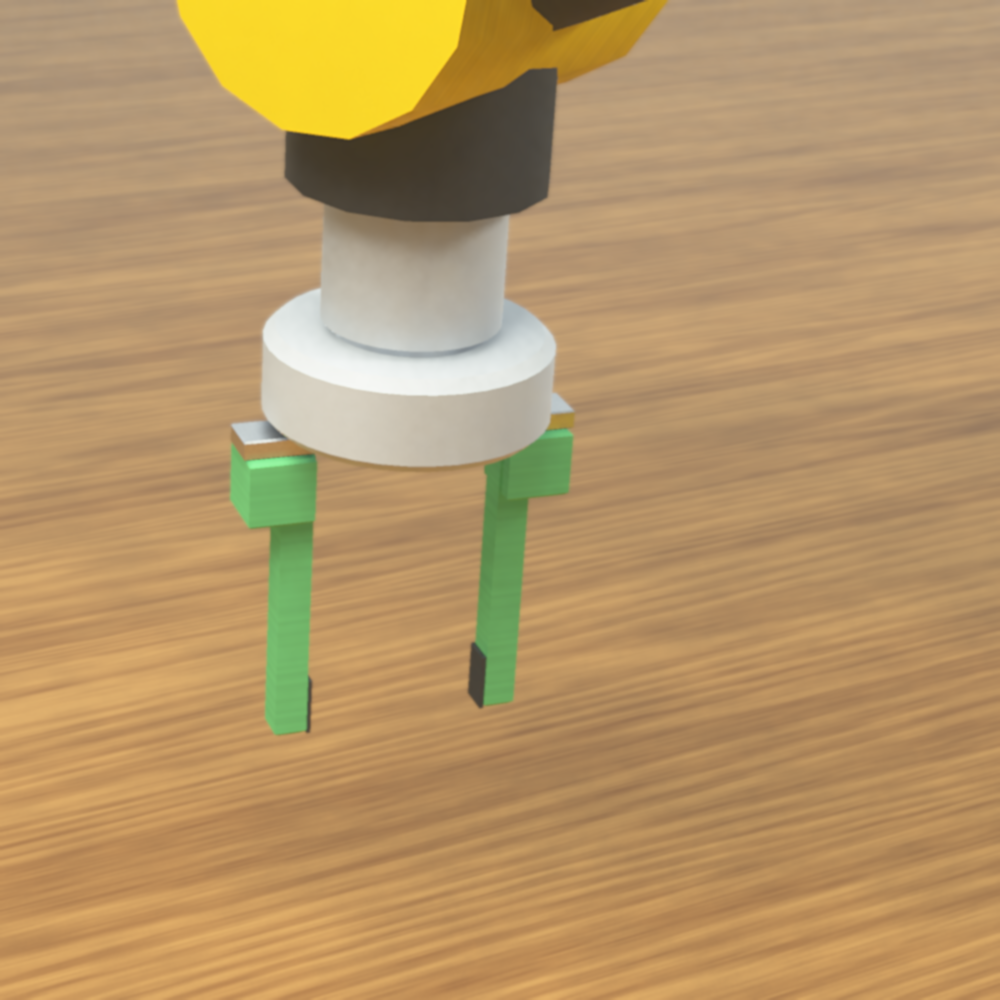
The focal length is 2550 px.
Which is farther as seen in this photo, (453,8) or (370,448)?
(370,448)

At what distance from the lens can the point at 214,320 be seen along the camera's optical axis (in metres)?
1.57

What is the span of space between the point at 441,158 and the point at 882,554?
0.55 meters

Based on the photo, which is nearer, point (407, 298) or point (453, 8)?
point (453, 8)

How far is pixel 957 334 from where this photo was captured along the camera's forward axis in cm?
154.2

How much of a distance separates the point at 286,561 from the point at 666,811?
230 millimetres

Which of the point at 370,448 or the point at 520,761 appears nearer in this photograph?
the point at 370,448

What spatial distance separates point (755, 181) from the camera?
6.496ft

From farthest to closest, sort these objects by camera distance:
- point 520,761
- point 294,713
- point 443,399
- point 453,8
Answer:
1. point 520,761
2. point 294,713
3. point 443,399
4. point 453,8

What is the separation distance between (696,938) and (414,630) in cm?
28.9

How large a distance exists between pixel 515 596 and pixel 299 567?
0.07m

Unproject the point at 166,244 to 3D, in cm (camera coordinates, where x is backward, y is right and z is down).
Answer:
(-177.3, -23.2, -17.8)

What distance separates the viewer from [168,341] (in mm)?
1527

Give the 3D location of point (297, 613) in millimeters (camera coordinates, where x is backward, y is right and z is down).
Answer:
(-750, -60, 33)

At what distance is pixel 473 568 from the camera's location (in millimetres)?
1152

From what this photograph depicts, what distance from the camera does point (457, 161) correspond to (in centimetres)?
67.2

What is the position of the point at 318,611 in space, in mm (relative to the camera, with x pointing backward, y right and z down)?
(-1101, -78, 48)

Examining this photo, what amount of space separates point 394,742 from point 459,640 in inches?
4.22

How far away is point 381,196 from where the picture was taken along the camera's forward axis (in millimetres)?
676

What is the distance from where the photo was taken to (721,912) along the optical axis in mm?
840

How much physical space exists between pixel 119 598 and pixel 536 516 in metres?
0.21

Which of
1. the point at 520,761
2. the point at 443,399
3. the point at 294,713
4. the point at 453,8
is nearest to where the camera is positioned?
the point at 453,8

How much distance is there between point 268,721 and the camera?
0.77m
